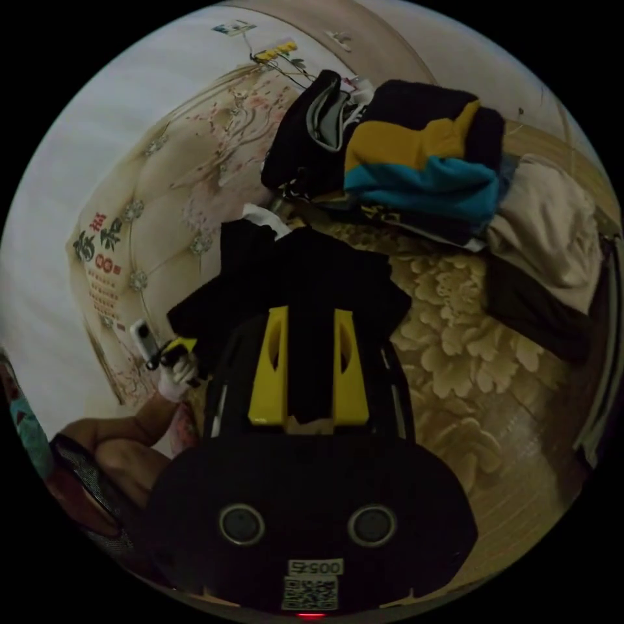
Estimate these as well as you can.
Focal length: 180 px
I'd like the distance from the camera to pixel [472, 363]. Give it in m. Tell me briefly. Around 0.257 meters.
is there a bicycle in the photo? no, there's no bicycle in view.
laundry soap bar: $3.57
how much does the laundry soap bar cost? it's $3.57
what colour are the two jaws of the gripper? the gripper jaws are yellow.
I need to know: is pixel [433, 331] over 0.71 meters from the camera? No.
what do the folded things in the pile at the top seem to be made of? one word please fabric
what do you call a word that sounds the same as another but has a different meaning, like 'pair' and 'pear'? it's called a homophone.
